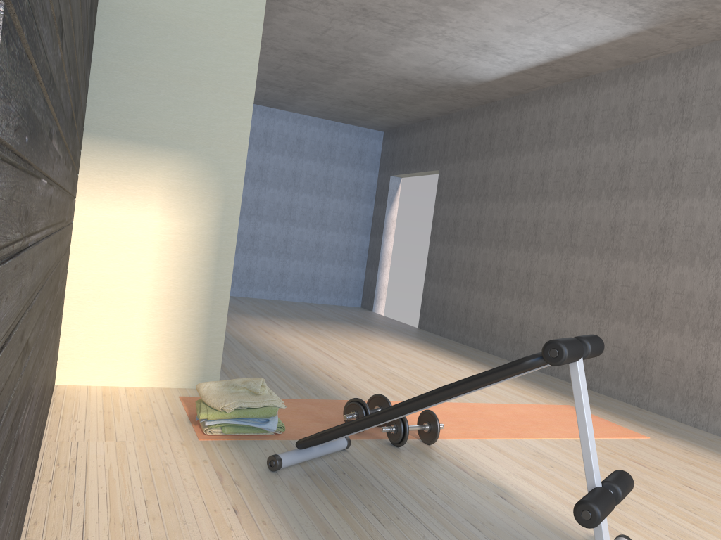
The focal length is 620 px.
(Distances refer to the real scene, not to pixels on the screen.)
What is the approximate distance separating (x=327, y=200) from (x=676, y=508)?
7292 mm

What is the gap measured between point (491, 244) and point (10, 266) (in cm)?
627

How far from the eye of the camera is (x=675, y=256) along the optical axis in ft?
15.3

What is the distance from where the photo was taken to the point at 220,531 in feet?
6.48

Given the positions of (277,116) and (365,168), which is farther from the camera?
(365,168)

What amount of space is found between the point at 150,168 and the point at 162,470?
175 centimetres

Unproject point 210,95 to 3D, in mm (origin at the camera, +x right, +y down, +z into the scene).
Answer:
(-856, -996, 3554)

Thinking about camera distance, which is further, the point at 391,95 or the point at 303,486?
the point at 391,95

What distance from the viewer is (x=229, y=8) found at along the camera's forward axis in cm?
355

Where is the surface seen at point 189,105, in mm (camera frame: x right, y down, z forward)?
(-961, -926, 3515)

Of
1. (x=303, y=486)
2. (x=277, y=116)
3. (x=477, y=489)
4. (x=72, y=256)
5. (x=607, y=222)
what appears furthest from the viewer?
(x=277, y=116)

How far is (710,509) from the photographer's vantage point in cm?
277

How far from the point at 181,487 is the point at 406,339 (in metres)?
4.73

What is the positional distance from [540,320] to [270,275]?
447 cm

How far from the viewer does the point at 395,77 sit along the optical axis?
6582 millimetres

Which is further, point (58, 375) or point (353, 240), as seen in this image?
point (353, 240)

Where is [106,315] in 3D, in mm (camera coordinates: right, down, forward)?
(-1398, 250, 3439)

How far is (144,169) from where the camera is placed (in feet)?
11.3

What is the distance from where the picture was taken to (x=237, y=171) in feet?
12.0

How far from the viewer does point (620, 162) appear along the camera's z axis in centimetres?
524

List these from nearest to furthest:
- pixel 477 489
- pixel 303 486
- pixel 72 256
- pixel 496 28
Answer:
pixel 303 486 < pixel 477 489 < pixel 72 256 < pixel 496 28

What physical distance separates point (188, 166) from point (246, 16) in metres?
0.93

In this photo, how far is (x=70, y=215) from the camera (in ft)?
9.30
